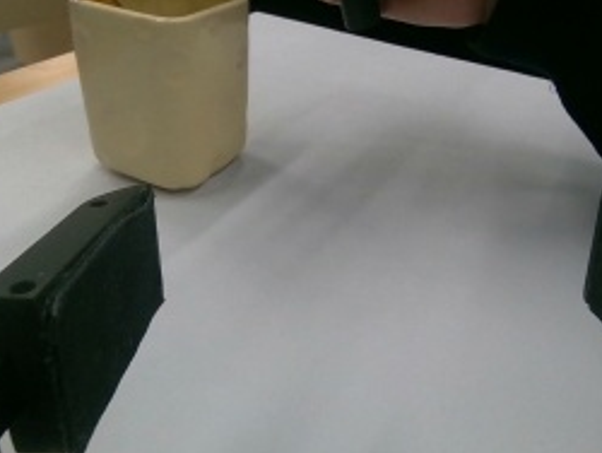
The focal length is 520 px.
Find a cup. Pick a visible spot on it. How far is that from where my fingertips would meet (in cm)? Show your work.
Where the fingertips would meet: at (364, 242), depth ≈ 11.4 cm
Cup: at (162, 46), depth ≈ 27.5 cm
Ahead = object depth - fingertip depth = 27.5 - 11.4 = 16.1 cm
Right of the fingertips ≈ -9.3 cm
Down from the fingertips ≈ -9.2 cm
Straight-line distance = √(ahead² + right² + down²) = √(16.1² + (-9.3)² + (-9.2)²) = 20.7 cm
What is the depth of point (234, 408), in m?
0.216
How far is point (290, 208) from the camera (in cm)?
33.3
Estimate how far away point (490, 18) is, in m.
0.298
